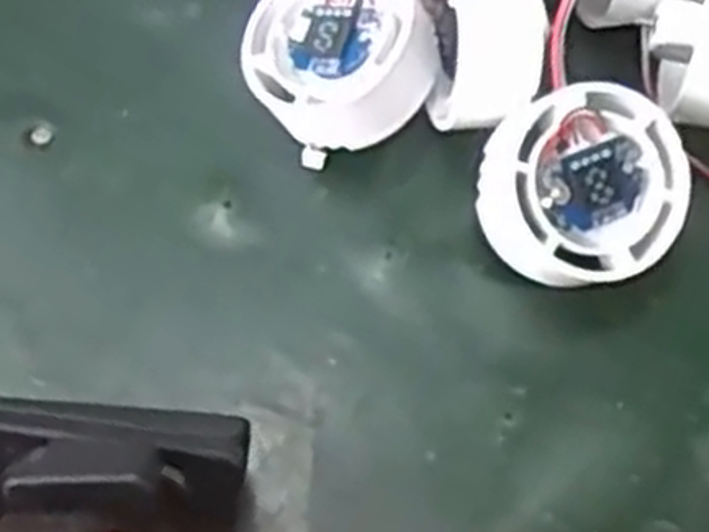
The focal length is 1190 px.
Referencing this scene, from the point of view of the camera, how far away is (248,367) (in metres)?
0.334

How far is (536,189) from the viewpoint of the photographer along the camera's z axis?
33.1 cm

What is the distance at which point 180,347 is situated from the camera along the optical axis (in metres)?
0.338

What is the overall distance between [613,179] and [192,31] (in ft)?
0.475

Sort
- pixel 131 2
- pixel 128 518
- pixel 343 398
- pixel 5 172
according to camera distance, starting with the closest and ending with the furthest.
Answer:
pixel 128 518 < pixel 343 398 < pixel 5 172 < pixel 131 2

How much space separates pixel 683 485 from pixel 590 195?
83 millimetres

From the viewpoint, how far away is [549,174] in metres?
0.333

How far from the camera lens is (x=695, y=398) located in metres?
0.329

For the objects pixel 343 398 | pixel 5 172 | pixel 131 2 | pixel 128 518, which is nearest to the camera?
pixel 128 518

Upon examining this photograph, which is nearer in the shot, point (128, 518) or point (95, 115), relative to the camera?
point (128, 518)

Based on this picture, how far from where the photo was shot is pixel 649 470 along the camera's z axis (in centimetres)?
31.4

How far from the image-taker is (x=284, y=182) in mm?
369

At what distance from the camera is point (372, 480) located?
31.2cm

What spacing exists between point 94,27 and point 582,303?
181 mm

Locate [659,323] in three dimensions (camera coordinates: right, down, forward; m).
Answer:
(0.087, 0.017, 0.346)

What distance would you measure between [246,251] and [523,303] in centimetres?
8.4

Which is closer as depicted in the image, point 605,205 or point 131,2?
point 605,205

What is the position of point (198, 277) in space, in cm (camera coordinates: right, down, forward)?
(-4.5, 0.3, 34.8)

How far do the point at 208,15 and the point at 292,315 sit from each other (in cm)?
11.1

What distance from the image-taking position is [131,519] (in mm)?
252

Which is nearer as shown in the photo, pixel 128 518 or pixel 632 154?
pixel 128 518

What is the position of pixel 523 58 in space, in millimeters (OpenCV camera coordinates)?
(48, -59, 347)

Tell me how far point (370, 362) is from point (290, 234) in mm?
50
